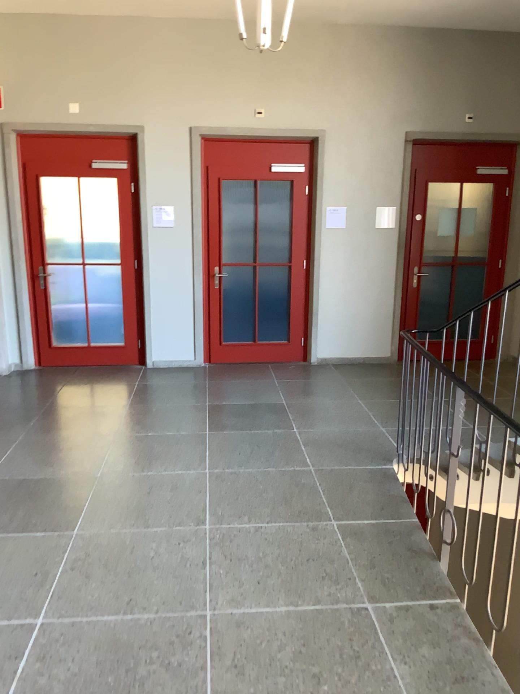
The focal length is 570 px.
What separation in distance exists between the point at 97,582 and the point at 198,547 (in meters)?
0.51

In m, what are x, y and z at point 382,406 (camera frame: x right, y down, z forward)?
(1.07, 0.58, 4.97)

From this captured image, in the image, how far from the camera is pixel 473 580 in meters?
2.37

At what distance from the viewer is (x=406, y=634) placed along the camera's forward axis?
229cm

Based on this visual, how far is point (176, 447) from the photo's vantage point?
4.09 meters

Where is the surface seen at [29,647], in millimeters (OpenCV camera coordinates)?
(-877, 1180, 2188)

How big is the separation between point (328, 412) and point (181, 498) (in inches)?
72.5

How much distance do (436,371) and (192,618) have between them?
1.73 meters

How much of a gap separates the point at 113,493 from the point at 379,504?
1.56m

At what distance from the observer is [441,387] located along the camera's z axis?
3016 millimetres

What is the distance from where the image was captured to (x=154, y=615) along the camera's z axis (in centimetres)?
237

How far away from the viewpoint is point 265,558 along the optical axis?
109 inches

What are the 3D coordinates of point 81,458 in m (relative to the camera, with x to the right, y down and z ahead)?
(-1.21, 0.81, 3.88)

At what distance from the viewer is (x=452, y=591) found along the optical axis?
2.55 metres

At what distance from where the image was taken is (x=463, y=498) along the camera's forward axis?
2.46 m

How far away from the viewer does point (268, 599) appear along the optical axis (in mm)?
2482

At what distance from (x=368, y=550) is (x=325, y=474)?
858 millimetres
